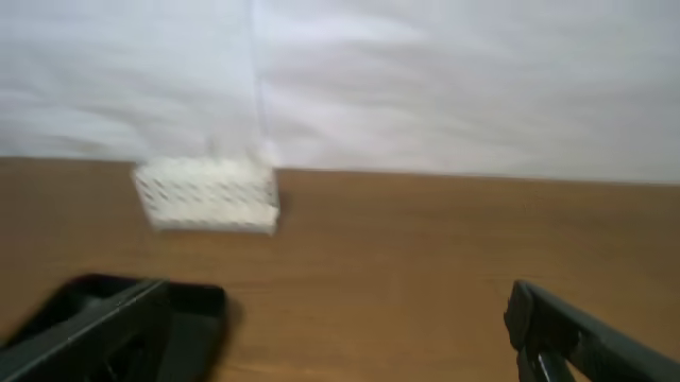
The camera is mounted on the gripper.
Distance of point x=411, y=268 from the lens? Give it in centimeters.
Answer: 43.8 centimeters
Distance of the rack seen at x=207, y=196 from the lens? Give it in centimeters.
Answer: 46.9 centimeters
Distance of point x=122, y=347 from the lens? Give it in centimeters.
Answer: 8.1 centimeters
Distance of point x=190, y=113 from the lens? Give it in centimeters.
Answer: 61.2 centimeters
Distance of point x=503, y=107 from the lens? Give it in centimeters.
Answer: 55.1 centimeters
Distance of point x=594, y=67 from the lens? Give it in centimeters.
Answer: 50.3 centimeters
